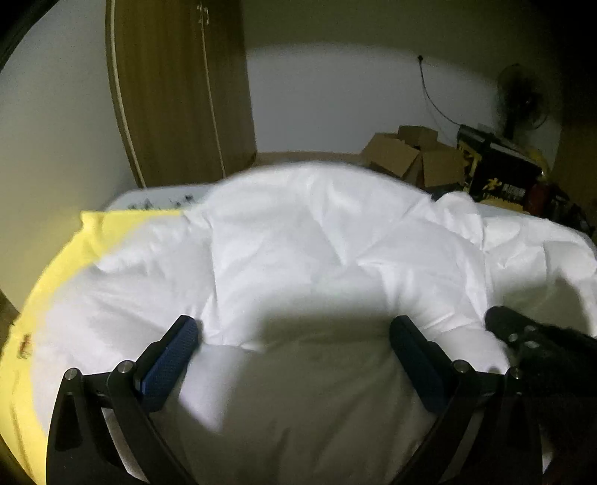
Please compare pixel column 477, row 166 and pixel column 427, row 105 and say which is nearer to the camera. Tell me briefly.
That would be pixel column 477, row 166.
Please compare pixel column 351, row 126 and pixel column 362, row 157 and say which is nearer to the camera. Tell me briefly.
That would be pixel column 362, row 157.
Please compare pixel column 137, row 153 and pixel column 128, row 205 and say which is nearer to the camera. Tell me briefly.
That would be pixel column 128, row 205.
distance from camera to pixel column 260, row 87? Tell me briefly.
Pixel column 260, row 87 sits about 1220 mm away.
